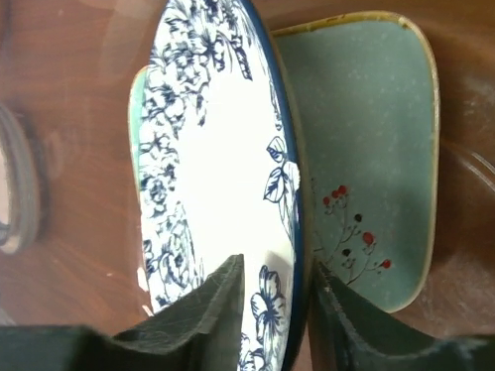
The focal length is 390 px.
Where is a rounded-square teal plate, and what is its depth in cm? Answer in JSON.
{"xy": [373, 120], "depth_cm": 17.8}
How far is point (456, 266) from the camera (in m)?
0.181
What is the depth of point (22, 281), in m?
0.636
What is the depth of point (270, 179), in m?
0.137
